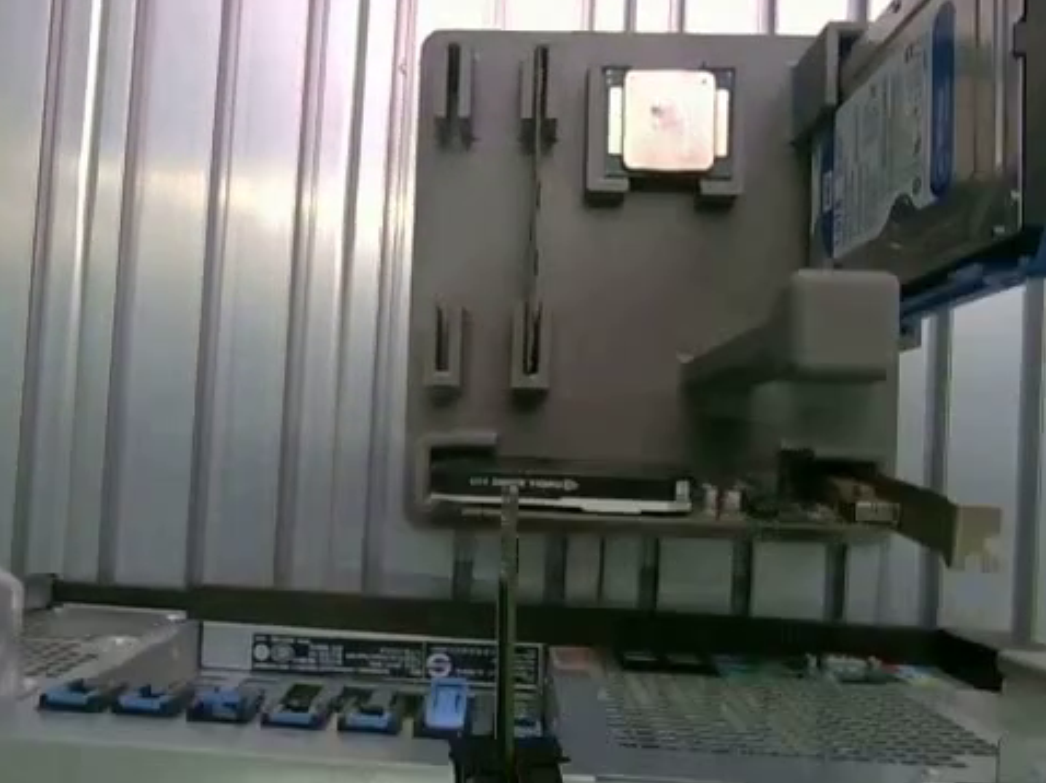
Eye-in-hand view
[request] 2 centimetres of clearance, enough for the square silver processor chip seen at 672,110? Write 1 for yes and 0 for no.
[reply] 0
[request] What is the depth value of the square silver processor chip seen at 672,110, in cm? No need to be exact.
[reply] 36 centimetres
